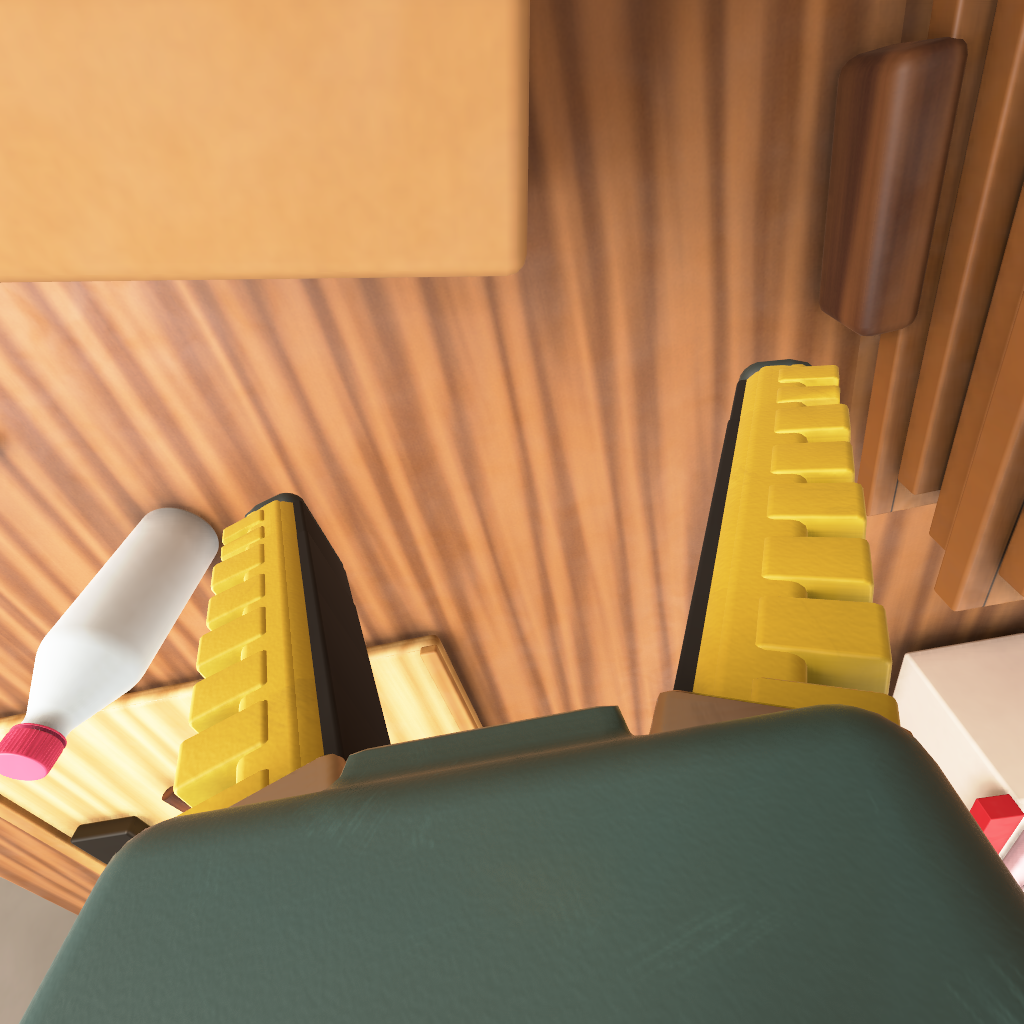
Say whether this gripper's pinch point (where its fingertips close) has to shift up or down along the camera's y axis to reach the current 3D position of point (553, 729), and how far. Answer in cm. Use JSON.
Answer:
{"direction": "down", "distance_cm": 3.0}

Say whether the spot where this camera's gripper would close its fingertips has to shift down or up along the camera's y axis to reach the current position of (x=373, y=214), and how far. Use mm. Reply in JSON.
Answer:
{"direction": "up", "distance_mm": 96}

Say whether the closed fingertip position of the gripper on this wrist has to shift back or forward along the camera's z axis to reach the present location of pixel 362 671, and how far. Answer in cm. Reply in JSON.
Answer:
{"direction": "back", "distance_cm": 3.1}

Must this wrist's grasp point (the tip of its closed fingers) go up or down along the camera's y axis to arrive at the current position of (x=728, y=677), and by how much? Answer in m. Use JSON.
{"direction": "down", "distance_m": 0.026}

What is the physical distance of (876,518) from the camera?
1.863ft

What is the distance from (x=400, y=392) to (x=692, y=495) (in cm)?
29.3

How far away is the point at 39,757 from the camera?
35.7 cm

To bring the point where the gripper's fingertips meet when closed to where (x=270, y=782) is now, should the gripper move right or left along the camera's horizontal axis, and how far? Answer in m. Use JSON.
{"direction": "left", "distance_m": 0.032}

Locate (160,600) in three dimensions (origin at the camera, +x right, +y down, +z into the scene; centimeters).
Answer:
(-29.1, 7.3, 45.9)

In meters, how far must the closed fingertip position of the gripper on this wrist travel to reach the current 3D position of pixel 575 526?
0.43

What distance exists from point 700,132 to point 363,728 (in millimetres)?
424

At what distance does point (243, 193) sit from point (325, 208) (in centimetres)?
2.7

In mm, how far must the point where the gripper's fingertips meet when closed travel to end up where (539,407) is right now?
351

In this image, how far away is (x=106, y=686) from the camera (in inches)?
15.93

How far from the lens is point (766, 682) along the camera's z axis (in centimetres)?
6.0

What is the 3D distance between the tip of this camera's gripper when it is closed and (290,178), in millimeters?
137

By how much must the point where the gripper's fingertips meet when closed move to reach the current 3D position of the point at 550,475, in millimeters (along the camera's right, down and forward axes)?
(34, -27, 383)

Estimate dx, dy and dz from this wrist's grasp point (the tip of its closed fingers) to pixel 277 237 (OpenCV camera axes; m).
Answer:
(-0.085, -0.090, 0.057)

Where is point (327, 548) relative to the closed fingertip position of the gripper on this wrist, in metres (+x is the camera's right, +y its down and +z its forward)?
(-0.049, 0.017, 0.001)

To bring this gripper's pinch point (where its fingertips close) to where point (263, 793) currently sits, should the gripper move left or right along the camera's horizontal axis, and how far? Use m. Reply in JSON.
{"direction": "left", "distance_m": 0.031}
